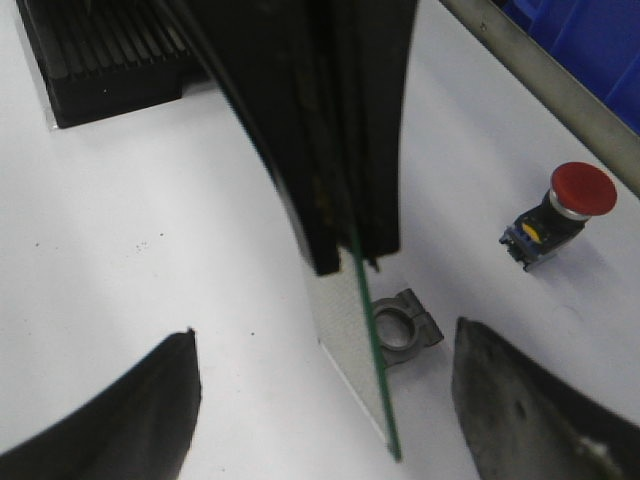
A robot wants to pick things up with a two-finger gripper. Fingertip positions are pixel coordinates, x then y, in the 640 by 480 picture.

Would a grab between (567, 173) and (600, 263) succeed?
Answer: Yes

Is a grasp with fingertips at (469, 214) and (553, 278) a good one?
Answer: No

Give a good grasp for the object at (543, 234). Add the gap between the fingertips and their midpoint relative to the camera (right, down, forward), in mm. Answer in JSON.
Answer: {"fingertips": [[520, 185], [600, 246]], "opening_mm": 60, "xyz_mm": [154, -9, 316]}

